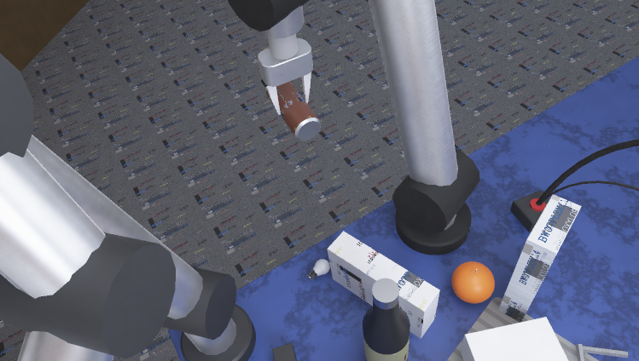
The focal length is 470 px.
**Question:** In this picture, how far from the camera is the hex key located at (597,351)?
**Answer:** Close to 66.2 centimetres.

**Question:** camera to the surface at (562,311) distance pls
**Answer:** It's 71.5 centimetres away.

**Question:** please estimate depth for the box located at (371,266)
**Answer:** Looks like 69.4 centimetres.

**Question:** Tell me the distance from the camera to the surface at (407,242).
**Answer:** Roughly 80.9 centimetres.

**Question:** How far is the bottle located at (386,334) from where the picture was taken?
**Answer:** About 56.1 centimetres.

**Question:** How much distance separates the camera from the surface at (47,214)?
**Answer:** Roughly 31.0 centimetres from the viewpoint.

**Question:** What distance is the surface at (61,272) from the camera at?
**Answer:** 31.8 centimetres.

